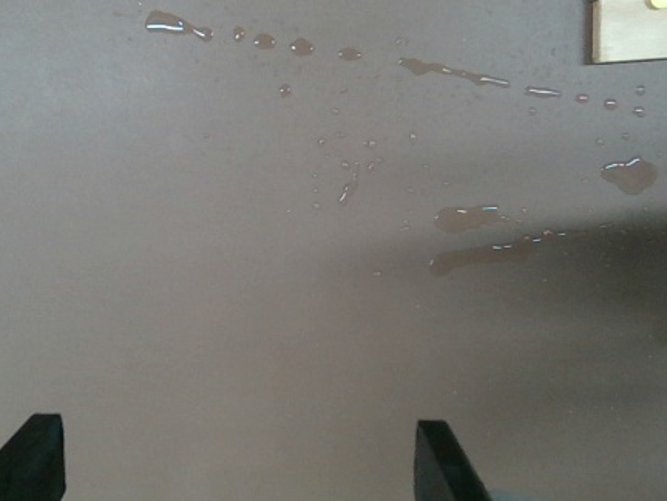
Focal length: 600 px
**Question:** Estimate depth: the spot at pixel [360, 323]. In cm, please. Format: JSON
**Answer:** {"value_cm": 64.4}

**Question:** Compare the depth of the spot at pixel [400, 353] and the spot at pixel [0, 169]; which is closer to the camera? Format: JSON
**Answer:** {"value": "spot at pixel [0, 169]"}

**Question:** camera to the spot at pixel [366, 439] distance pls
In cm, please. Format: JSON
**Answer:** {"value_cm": 67.6}

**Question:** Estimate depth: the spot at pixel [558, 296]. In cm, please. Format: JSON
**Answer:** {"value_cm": 66.0}

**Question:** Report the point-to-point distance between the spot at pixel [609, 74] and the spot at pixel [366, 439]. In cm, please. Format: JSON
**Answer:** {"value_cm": 45.4}

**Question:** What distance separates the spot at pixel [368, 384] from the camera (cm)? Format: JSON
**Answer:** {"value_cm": 66.0}

